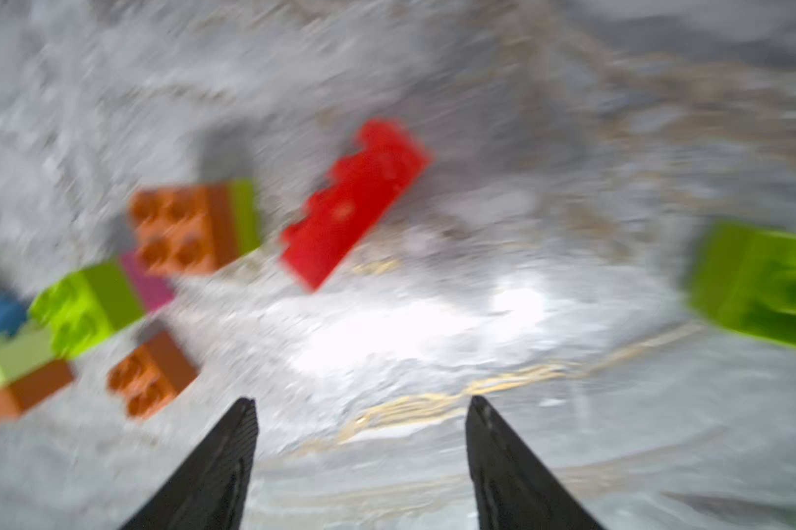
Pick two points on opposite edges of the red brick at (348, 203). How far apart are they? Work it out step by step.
True size: about 2.2 cm
Edge pixels: (327, 185), (374, 225)
Size in pixels = sqrt((374 - 327)^2 + (225 - 185)^2) = 62 px
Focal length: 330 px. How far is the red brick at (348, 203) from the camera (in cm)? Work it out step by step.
Distance from the camera = focal length * true size / size in pixels = 330 * 2.2 / 62 = 11.7 cm
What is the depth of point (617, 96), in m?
0.118
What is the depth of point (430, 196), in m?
0.139
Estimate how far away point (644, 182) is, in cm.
12.1
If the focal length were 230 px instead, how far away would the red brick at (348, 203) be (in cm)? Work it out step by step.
Distance from the camera = focal length * true size / size in pixels = 230 * 2.2 / 62 = 8.2 cm
